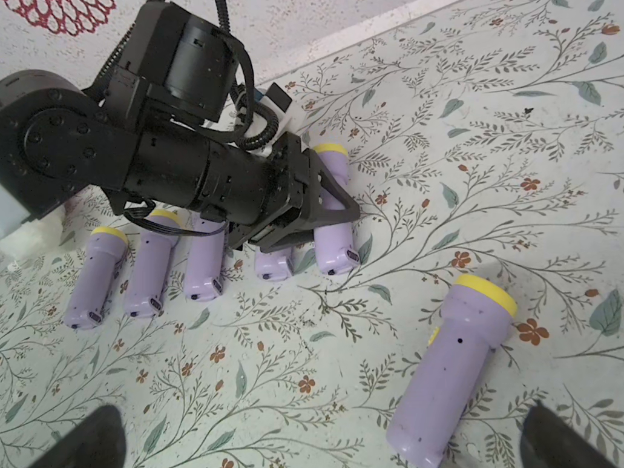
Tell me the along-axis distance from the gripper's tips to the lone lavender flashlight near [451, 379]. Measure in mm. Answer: ~126 mm
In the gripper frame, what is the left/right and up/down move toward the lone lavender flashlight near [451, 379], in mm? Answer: Right by 82 mm and down by 126 mm
